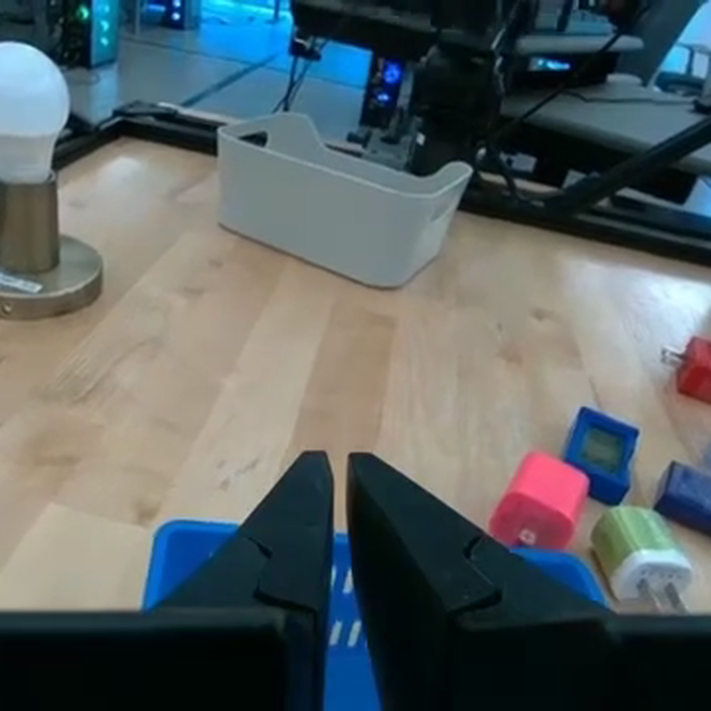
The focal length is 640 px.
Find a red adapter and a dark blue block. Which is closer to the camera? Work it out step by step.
Red adapter: pixel (542, 502), depth ≈ 29.1 cm
Dark blue block: pixel (700, 502), depth ≈ 33.2 cm
Compare the depths: 29.1 < 33.2
Answer: red adapter
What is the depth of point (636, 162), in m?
0.693
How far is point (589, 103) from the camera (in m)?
1.027
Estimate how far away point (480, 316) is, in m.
0.509
